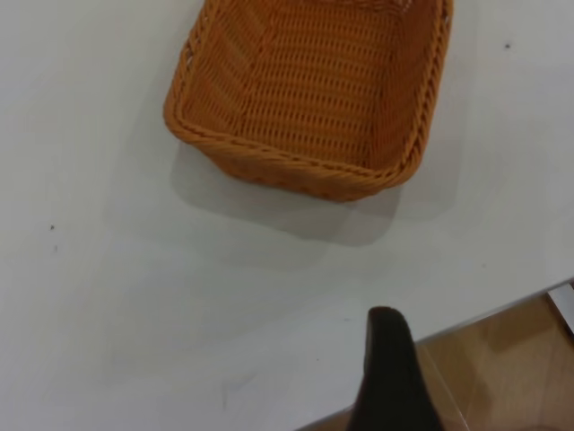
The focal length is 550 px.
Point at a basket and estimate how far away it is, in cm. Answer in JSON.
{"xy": [310, 89], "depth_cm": 52.7}
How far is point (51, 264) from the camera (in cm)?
45.9
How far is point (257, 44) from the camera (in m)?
0.547
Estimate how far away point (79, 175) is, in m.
0.499
